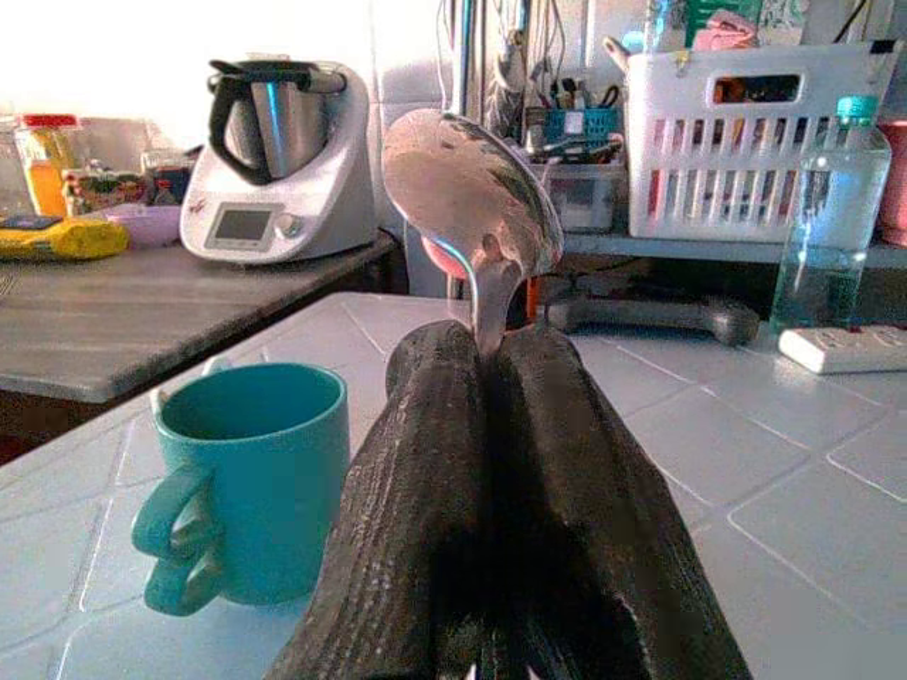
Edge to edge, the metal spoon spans 3.0 centimetres.
